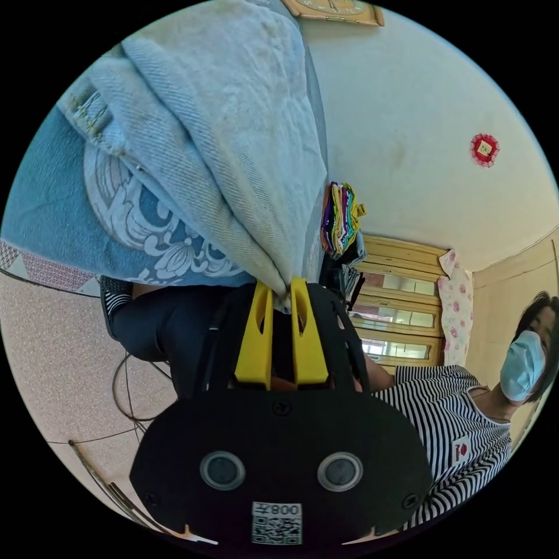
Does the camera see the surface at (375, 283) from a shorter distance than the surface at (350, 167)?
no
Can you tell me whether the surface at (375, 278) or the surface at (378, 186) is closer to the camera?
The surface at (378, 186) is closest.
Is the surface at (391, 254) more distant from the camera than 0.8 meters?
yes
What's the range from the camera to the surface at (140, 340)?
The depth is 0.23 meters.
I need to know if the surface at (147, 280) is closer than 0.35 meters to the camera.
yes
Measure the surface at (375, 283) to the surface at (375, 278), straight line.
That's roughly 0.07 meters.
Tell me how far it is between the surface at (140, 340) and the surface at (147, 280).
Straight line: 0.19 meters.
